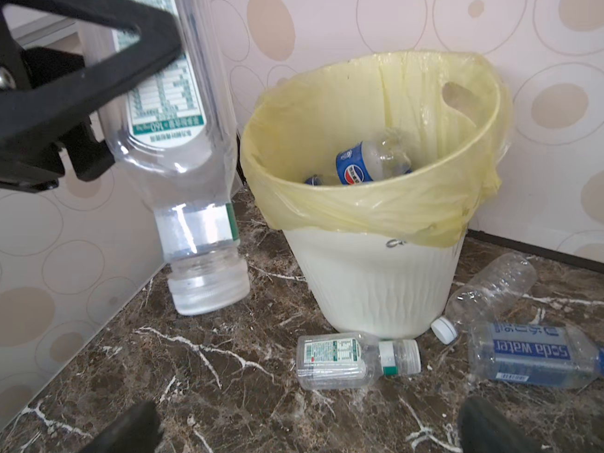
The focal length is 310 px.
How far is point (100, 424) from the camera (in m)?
0.486
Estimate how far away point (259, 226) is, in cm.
70.4
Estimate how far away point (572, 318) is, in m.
0.428
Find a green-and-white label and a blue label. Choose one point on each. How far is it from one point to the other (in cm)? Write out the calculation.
Green-and-white label: pixel (341, 351), depth ~ 41.0 cm
Blue label: pixel (351, 162), depth ~ 41.1 cm
Gap across the image ~ 23.3 cm
Depth gap = 41.1 - 41.0 = 0.1 cm
Distance = sqrt(gap across the image**2 + depth gap**2) = sqrt(23.3**2 + 0.1**2) = 23.3 cm
